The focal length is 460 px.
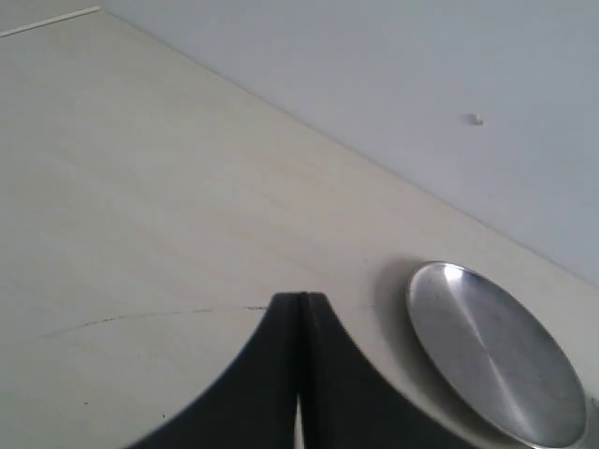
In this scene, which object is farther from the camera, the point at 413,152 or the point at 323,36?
the point at 413,152

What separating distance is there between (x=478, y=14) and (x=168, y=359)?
0.491m

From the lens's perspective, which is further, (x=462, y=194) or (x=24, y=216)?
(x=462, y=194)

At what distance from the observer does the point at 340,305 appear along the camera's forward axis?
1.317 feet

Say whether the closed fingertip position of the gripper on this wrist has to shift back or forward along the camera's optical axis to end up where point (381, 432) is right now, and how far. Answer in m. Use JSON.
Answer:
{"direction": "back", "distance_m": 0.058}

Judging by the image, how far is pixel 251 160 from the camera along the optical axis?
51.8cm

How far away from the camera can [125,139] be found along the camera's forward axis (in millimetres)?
443

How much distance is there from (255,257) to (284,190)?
0.122 m

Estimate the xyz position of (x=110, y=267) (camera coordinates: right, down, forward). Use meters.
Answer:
(-0.131, 0.044, 0.325)

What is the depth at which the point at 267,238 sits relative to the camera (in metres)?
0.425

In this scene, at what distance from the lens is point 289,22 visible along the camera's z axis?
1.937 feet

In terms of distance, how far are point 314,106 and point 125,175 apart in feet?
1.037

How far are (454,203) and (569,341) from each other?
0.226 meters

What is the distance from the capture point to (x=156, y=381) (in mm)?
278

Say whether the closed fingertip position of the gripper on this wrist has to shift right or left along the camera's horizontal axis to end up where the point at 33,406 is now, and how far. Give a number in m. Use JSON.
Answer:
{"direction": "left", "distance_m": 0.138}

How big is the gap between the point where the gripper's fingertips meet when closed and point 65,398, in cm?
19.4

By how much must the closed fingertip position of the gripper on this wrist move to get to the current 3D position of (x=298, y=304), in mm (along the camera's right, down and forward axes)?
(-2, -8, -12)

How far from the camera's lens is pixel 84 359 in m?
0.269

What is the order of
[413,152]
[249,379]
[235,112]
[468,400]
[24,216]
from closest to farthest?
[249,379]
[24,216]
[468,400]
[235,112]
[413,152]

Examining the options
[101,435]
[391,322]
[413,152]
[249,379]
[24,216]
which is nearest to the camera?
[249,379]

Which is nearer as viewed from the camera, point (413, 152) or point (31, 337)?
point (31, 337)

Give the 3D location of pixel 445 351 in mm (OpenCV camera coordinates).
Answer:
(133, 133, 418)

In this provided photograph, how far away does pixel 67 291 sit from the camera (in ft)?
0.973

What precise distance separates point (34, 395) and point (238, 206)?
23.6cm

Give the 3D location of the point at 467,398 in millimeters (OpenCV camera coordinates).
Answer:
(132, 152, 363)

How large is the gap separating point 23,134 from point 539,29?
53.8cm

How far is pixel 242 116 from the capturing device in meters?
0.591
